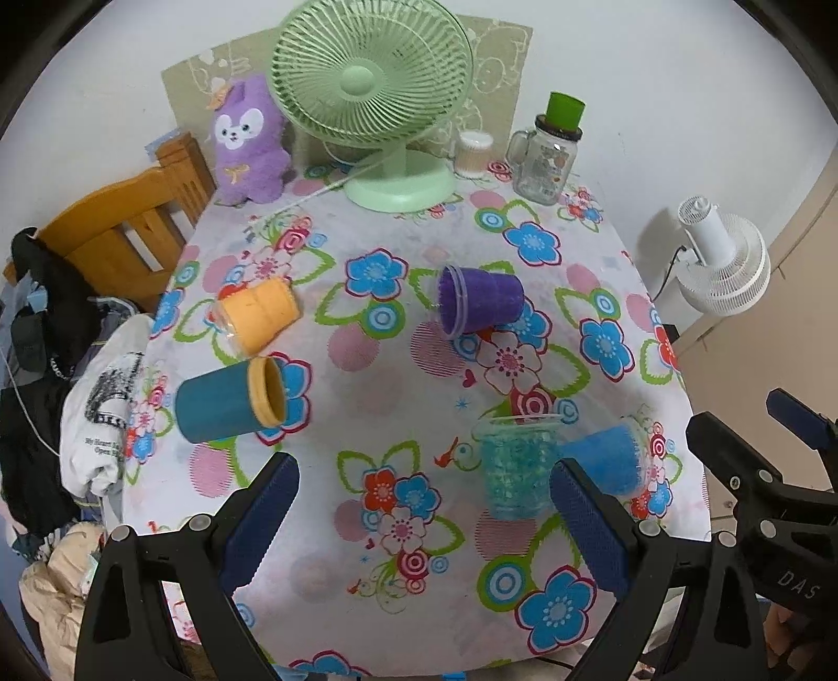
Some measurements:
### What horizontal direction, left or right, takes the purple cup seen at (479, 306) to the blue cup seen at (605, 458) in this picture?
right

### Relative to the orange cup seen at (261, 319), tell me if the green lid seen at (565, 112) is right or left in the image.
right

### Compared to the green fan seen at (374, 90), is the green lid seen at (565, 112) more to the left or to the right in this photo?
right

### Is the purple cup seen at (479, 306) skinnier than 40 mm? Return a boolean.
false

### Compared to the purple plush toy seen at (247, 140), does the green lid seen at (565, 112) lie to the left or the right in this wrist-camera image?
right

